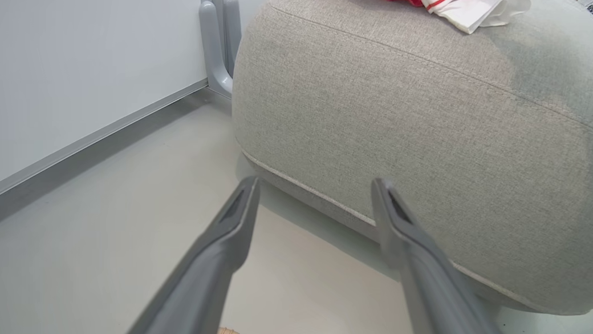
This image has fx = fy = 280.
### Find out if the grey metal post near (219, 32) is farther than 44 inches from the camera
no

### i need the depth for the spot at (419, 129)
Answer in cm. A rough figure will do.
27 centimeters

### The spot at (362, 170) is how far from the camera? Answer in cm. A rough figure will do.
33 centimeters

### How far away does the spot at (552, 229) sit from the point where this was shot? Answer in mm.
254 millimeters

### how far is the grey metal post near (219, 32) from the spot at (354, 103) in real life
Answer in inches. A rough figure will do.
18 inches

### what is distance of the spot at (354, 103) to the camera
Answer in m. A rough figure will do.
0.29 meters

